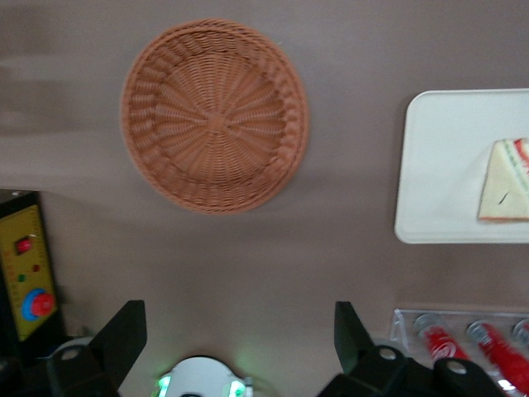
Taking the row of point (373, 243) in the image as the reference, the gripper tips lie below it.
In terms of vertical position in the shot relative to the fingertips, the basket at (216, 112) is further up.
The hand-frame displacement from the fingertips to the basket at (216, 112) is 6.9cm to the left, 13.9cm up and 39.6cm forward.
